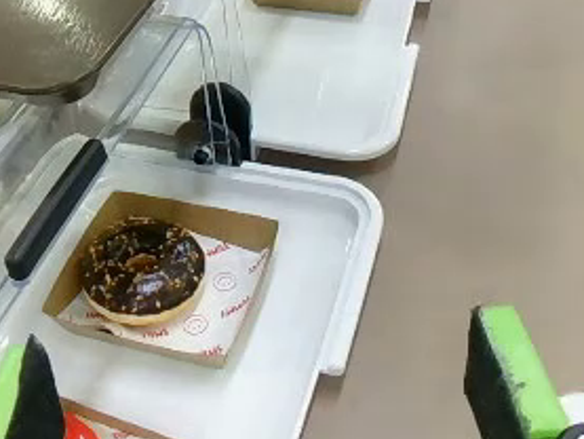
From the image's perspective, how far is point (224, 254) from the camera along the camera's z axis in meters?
0.595

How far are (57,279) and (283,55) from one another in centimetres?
36.3

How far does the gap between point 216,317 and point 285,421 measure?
0.326 feet

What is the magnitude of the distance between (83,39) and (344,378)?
0.288 meters

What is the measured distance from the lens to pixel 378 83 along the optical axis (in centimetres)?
74.7

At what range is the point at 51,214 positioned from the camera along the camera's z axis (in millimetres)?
361

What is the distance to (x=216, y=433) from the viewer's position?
0.492 m

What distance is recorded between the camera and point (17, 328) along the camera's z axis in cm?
55.1

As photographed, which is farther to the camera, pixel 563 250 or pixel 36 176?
pixel 563 250

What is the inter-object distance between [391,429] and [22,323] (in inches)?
11.06

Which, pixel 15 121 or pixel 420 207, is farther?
pixel 420 207

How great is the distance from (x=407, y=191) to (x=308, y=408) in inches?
9.24

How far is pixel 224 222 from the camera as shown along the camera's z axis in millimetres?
597

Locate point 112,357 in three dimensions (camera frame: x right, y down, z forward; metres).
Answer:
(-0.126, 0.101, 0.532)

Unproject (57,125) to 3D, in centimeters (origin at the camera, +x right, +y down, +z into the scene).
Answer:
(-14.0, -5.5, 44.1)

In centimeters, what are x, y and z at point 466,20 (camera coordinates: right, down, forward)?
(20.2, -22.0, 83.4)

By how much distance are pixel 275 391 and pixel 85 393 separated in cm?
13.1

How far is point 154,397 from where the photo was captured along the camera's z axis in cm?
51.0

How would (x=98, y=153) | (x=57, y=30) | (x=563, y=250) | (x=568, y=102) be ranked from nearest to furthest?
(x=98, y=153)
(x=57, y=30)
(x=563, y=250)
(x=568, y=102)

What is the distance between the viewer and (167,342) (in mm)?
538

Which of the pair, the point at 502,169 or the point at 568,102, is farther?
the point at 568,102

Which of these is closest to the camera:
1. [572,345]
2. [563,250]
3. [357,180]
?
[572,345]

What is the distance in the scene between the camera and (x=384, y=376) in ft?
1.738
